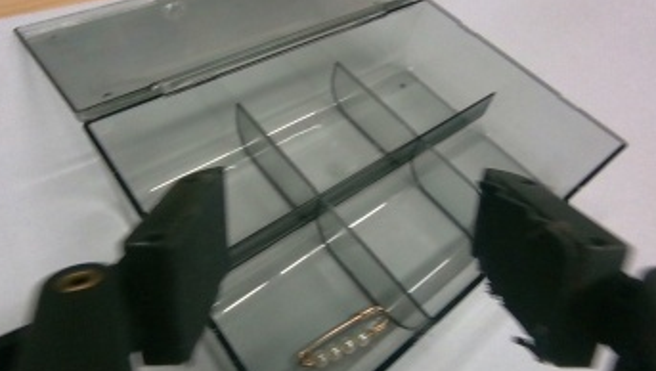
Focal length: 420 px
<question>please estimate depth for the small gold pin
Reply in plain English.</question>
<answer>The small gold pin lies at roughly 0.159 meters from the camera.</answer>
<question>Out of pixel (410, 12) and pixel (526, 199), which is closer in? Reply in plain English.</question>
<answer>Of the two, pixel (410, 12) and pixel (526, 199), the one nearest the camera is pixel (526, 199).</answer>
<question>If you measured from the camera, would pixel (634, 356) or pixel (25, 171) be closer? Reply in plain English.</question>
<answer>Of pixel (634, 356) and pixel (25, 171), the one in front from the camera's view is pixel (634, 356).</answer>
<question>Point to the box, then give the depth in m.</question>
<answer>(521, 98), 0.210 meters</answer>
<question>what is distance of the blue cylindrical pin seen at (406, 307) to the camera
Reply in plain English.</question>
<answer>There isn't a blue cylindrical pin in this view.</answer>
